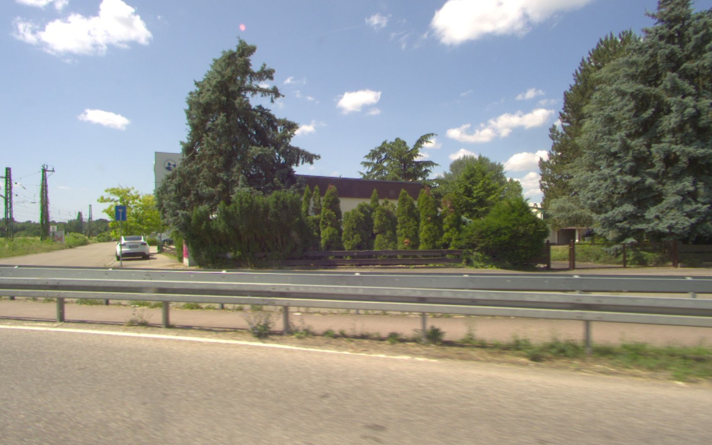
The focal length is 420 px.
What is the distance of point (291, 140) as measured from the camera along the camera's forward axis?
64.7 feet

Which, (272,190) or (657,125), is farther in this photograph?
(657,125)

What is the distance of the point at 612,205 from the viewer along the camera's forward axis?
21.0m

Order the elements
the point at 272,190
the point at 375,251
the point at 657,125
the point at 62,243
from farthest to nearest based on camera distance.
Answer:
the point at 62,243, the point at 657,125, the point at 272,190, the point at 375,251

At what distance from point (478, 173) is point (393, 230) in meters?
31.8

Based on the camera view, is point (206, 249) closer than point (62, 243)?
Yes

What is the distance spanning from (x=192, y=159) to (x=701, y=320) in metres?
19.4

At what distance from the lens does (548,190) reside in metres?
38.5

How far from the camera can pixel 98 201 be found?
38.1m

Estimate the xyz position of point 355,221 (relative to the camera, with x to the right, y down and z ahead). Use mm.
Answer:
(-37, -46, 16289)

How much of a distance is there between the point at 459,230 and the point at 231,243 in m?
9.10

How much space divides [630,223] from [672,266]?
2.50 metres

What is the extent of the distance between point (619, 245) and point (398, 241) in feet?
37.5

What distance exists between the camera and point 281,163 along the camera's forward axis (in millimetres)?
20099

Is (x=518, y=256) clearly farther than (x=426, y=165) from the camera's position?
No

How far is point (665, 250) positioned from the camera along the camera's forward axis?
817 inches

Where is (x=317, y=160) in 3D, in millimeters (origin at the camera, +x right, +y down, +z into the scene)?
(-1988, -3091, 21562)

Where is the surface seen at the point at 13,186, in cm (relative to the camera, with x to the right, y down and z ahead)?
(-3837, -390, 4670)

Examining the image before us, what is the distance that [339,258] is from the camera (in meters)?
16.6

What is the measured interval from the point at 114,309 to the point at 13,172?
51.8 metres

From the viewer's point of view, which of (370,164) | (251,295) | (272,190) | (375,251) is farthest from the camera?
(370,164)

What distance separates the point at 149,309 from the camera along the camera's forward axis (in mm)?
7904

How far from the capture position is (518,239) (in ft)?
51.9
